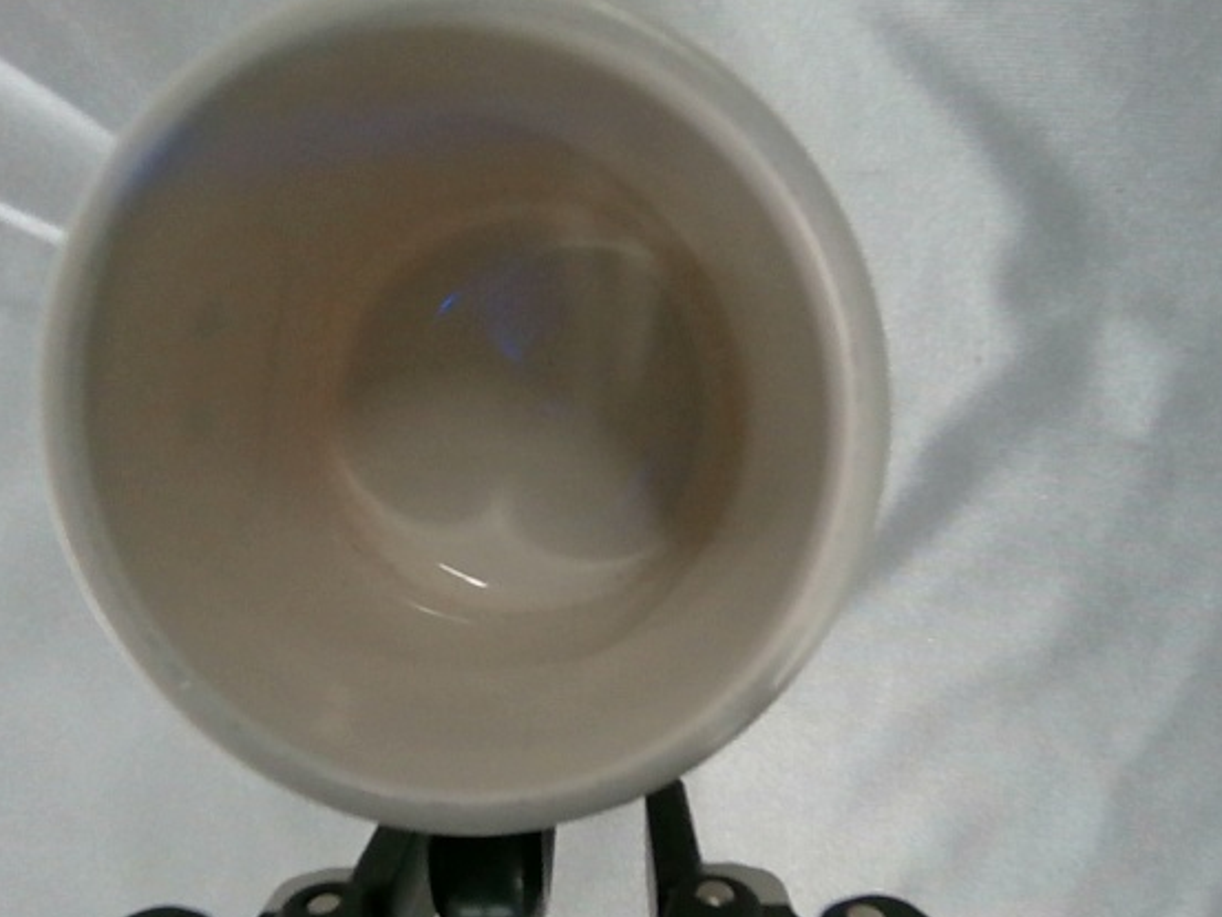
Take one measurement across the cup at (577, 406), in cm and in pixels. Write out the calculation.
True size ≈ 14.4 cm
Endpoints: (45, 406), (885, 406)
Apparent size = 885 − 45 = 840 px
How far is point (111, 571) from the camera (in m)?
0.106
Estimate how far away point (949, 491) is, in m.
0.181
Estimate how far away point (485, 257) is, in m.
0.158
